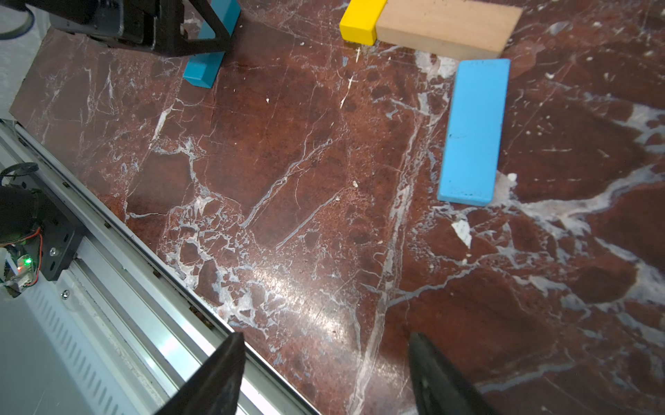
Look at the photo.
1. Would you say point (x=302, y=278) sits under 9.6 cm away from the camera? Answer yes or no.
no
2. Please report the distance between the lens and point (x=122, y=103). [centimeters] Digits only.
30.2
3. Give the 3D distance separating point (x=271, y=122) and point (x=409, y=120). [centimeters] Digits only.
12.1
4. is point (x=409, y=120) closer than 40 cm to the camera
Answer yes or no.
yes
